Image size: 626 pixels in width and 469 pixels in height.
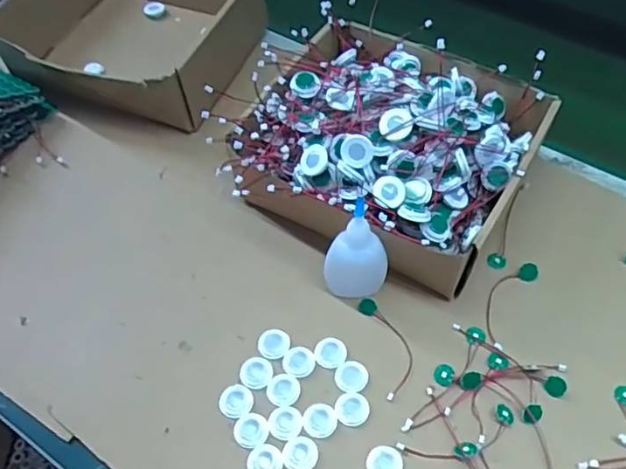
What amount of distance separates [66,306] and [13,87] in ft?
0.773

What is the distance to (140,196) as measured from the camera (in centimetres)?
49.4

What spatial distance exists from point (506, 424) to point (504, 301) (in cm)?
9.7

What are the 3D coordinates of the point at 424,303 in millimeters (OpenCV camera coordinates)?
(85, 53, 425)

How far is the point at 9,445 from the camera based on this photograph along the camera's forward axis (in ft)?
3.528

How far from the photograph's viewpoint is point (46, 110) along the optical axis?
557mm

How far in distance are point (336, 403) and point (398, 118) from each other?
0.202 metres

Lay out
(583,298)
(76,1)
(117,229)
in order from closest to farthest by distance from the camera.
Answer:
(583,298), (117,229), (76,1)

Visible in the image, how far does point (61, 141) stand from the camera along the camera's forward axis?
539 mm

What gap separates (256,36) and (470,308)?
360 millimetres

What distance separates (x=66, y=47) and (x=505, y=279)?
1.689 feet

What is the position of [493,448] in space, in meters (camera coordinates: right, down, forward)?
(0.118, 0.140, 0.357)

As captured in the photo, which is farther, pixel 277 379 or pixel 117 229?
pixel 117 229

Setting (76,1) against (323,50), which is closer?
(323,50)

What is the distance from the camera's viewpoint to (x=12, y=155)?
0.522m

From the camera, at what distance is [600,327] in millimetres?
409

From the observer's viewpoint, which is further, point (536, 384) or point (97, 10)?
point (97, 10)

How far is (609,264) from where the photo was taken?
17.15 inches

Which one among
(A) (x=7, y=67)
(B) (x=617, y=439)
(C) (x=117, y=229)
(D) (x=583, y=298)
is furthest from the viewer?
(A) (x=7, y=67)

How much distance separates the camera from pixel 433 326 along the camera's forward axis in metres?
0.412

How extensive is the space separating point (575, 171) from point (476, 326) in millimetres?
185

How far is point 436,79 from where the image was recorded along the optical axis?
45.5cm

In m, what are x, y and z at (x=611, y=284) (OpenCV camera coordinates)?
(0.229, 0.039, 0.426)
